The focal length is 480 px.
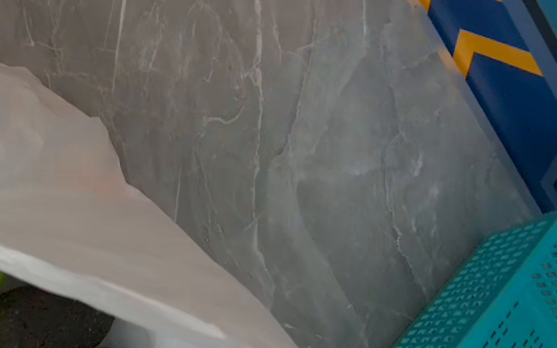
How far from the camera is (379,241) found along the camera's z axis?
493 mm

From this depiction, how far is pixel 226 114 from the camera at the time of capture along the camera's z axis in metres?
0.43

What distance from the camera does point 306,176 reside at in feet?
1.51

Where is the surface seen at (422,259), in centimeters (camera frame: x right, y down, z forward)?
(13.7, 8.3, 51.8)

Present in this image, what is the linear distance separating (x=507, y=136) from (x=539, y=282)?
15.8 cm

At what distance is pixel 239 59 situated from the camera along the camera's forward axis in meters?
0.44

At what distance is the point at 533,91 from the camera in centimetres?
57.6

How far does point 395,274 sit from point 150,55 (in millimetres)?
306

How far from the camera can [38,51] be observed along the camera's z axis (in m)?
0.35

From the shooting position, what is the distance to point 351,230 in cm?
47.9

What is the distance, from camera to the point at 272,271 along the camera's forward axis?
16.89 inches

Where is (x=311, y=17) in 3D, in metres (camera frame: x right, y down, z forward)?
(0.026, -0.139, 0.491)

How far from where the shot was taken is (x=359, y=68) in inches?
20.19

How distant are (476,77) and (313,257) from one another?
0.30 metres

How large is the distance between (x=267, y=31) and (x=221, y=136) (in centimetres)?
10.8

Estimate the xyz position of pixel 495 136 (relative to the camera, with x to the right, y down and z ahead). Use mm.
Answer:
(232, -35, 608)

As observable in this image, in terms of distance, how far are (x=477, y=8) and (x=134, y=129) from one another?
385 millimetres

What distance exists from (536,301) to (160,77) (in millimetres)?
459
